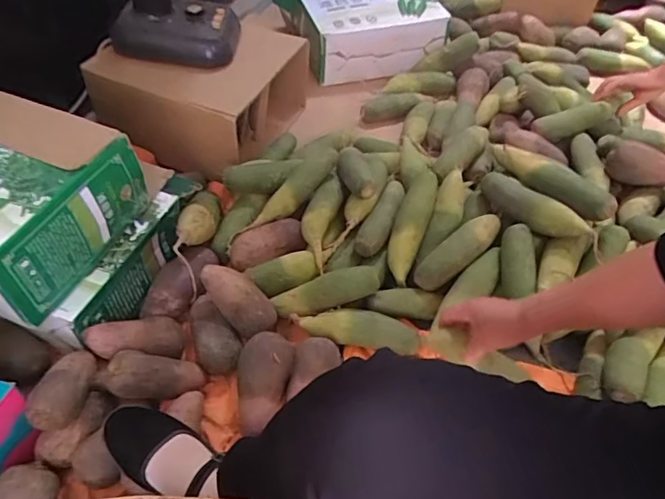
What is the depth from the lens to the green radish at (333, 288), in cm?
81.8
